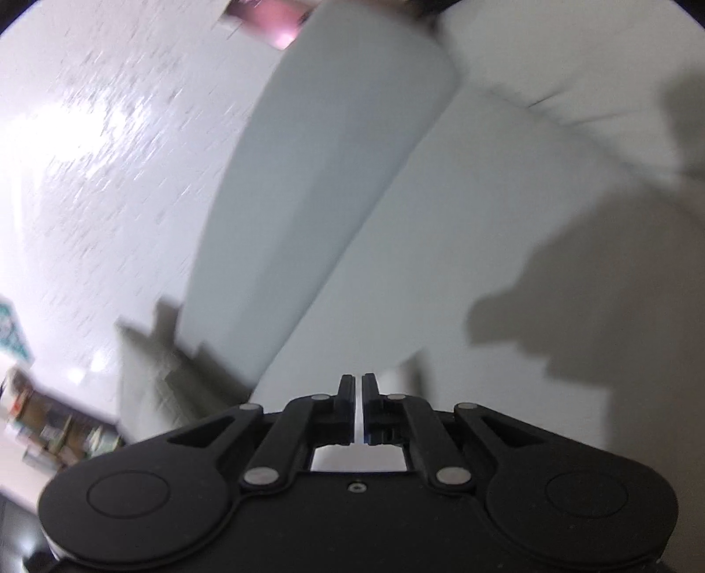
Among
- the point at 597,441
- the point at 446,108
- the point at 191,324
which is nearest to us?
the point at 597,441

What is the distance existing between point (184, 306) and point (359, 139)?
1.897 ft

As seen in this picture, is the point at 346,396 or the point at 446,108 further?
the point at 446,108

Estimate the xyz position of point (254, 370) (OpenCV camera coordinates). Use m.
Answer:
(-0.250, 0.156, 0.742)

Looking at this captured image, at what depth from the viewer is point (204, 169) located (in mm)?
589

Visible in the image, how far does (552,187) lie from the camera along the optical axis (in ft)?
0.487

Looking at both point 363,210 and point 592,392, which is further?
point 363,210

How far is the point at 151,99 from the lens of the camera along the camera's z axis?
463 mm

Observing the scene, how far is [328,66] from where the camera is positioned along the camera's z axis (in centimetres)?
36.3

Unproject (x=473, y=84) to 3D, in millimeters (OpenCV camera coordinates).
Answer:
(118, -230, 271)

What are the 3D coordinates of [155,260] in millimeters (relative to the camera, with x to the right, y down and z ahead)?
(-542, -118, 745)

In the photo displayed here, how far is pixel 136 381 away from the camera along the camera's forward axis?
2.793 feet

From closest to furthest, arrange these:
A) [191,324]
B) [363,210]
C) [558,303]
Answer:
1. [558,303]
2. [363,210]
3. [191,324]

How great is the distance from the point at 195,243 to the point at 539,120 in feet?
2.474

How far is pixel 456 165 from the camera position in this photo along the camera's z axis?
0.825ft

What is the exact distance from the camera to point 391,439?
0.321ft

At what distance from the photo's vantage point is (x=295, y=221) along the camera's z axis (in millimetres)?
505

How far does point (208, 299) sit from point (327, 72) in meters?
0.523

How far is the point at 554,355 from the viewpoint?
4.42 inches

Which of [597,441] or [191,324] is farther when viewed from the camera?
[191,324]

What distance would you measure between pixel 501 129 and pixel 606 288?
16.9cm

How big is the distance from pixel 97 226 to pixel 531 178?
951 millimetres

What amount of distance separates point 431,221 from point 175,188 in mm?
620
